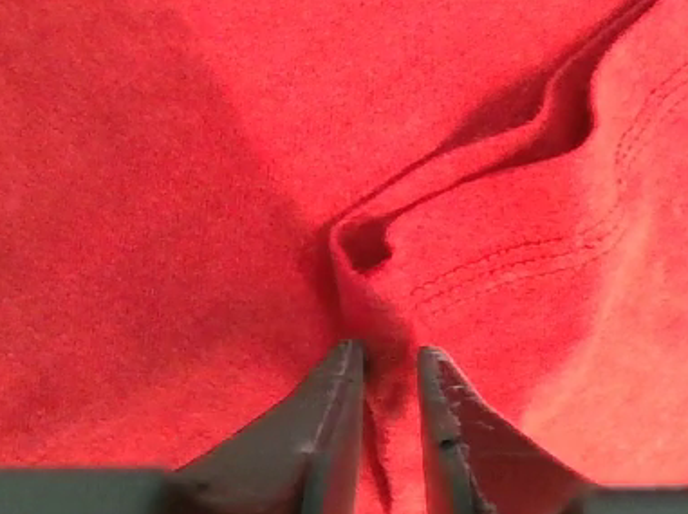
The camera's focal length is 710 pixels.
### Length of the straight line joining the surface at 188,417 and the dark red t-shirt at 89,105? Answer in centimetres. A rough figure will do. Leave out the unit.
6

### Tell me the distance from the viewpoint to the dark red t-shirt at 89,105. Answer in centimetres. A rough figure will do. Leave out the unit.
13

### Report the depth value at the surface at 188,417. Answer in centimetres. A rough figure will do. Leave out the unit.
14

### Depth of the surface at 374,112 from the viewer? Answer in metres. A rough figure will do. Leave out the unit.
0.14

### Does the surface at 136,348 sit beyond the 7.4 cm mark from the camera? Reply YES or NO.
YES

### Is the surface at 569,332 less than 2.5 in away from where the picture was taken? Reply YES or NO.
NO

